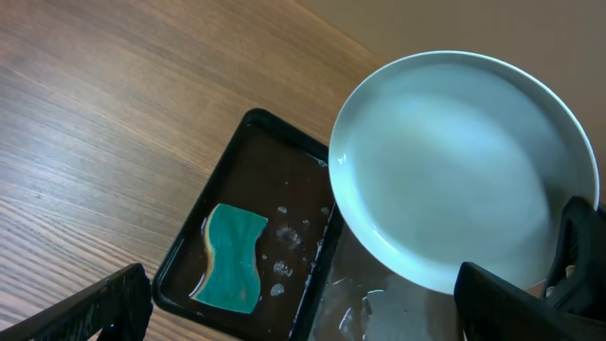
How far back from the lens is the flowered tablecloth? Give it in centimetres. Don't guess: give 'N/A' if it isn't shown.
N/A

Point to the wavy teal sponge, then give the depth in centimetres. Don't guess: give 'N/A' if it isn't shown.
(233, 256), 36.1 cm

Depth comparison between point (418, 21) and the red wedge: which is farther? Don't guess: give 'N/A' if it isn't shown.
N/A

What's the as-the-crow-flies distance from point (276, 219) to point (576, 135)? Give it in centimetres.
32.4 cm.

How far is point (384, 38) away from point (558, 138)? Give it in centimetres.
45.9 cm.

